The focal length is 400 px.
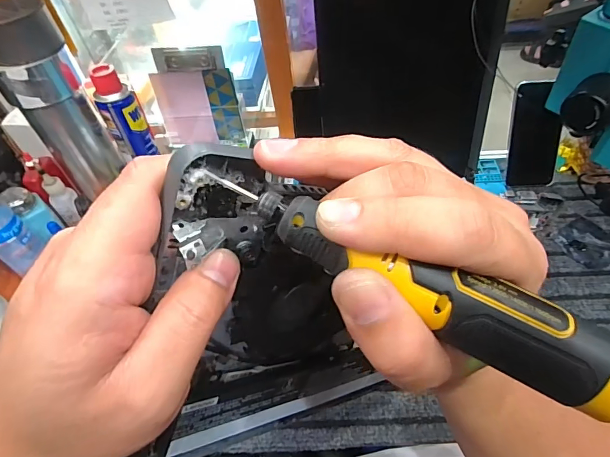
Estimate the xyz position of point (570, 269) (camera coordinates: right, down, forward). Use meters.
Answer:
(0.369, 0.057, 0.531)

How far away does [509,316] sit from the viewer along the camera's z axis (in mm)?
126

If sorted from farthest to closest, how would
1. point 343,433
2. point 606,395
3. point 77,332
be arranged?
point 343,433 → point 77,332 → point 606,395

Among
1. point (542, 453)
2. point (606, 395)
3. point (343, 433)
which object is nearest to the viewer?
point (606, 395)

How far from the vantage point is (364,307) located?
0.421ft

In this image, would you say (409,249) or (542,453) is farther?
(542,453)

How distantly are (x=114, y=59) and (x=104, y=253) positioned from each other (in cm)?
96.3

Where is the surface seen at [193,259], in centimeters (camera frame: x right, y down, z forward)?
(-4.5, 1.3, 17.0)

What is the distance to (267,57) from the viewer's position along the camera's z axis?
1.953ft

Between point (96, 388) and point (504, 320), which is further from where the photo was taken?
point (96, 388)

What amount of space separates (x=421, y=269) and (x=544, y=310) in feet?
0.14

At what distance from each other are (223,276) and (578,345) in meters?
0.14

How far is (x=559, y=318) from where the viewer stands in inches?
4.96

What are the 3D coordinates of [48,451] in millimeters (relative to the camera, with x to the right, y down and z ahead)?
(-92, 81, 155)

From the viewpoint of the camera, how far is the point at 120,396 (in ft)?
0.49

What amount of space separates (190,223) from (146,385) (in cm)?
6.3

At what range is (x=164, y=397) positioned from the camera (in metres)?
0.15

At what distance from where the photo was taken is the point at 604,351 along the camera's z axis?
0.12 m

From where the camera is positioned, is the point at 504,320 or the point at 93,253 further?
the point at 93,253

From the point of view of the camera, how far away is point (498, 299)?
0.13 metres

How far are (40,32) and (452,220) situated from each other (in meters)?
0.58

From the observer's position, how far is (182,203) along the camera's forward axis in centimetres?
16.0
